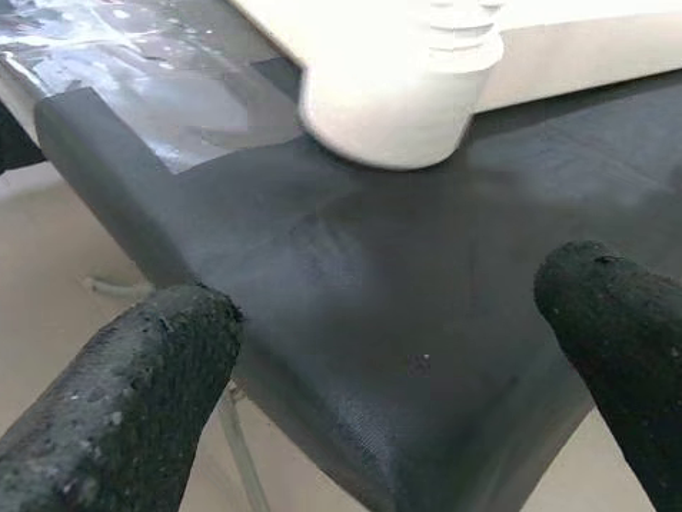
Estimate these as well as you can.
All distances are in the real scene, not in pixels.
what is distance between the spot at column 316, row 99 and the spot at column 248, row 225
The spot at column 316, row 99 and the spot at column 248, row 225 sit about 5.4 cm from each other.
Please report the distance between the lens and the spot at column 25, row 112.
From the viewpoint of this photo, the spot at column 25, row 112 is 20.2 cm away.
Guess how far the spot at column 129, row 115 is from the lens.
The spot at column 129, row 115 has a depth from the camera of 19.7 cm.
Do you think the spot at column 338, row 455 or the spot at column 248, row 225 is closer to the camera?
Out of the spot at column 338, row 455 and the spot at column 248, row 225, closest to the camera is the spot at column 338, row 455.
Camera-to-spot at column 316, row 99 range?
The estimated depth of the spot at column 316, row 99 from the camera is 19.5 cm.
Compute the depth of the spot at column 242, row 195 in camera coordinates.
Measured from the camera, the spot at column 242, row 195 is 17.9 cm away.
